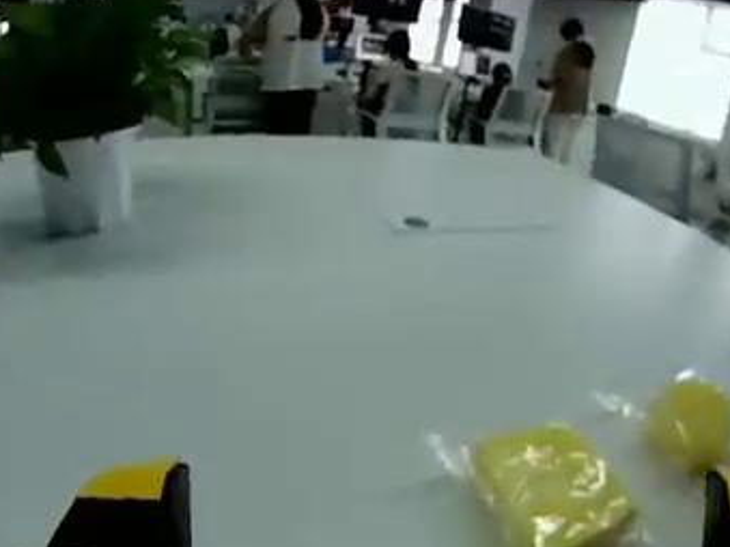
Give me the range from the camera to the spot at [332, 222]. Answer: About 61.5 centimetres
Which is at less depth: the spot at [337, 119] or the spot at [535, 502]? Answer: The spot at [535, 502]
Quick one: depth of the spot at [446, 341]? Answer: About 40.2 centimetres
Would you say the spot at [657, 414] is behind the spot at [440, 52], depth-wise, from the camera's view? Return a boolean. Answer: False
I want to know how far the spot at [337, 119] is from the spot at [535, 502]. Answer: About 313.5 centimetres
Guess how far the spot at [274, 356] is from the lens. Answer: About 36.0 centimetres
